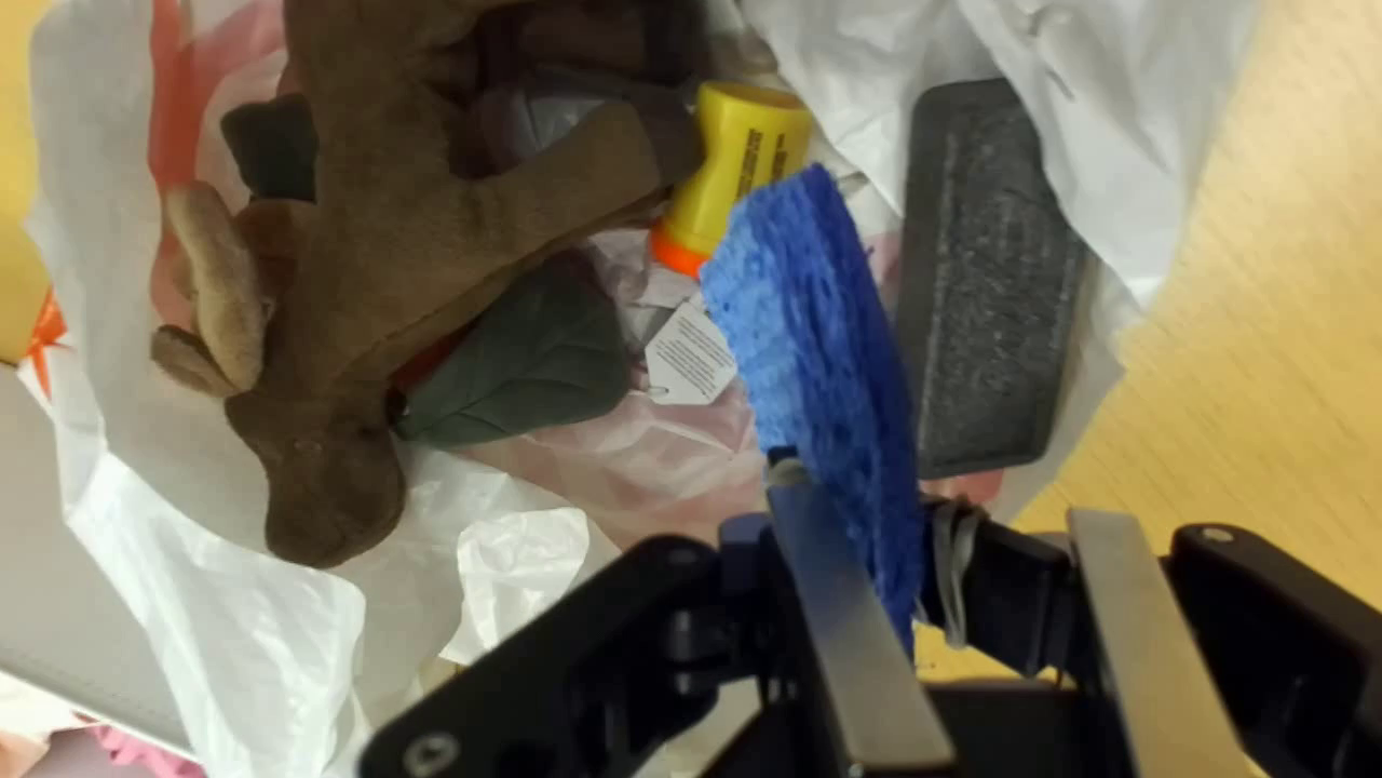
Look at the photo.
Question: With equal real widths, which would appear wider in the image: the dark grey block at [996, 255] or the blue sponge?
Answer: the blue sponge

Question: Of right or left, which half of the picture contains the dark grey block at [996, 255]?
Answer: right

